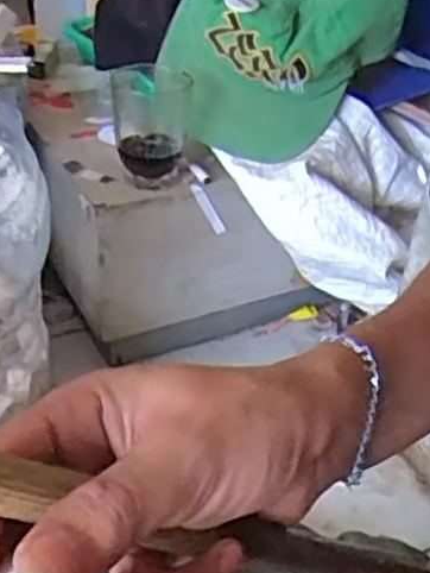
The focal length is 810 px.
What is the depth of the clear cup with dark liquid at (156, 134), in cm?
74.0
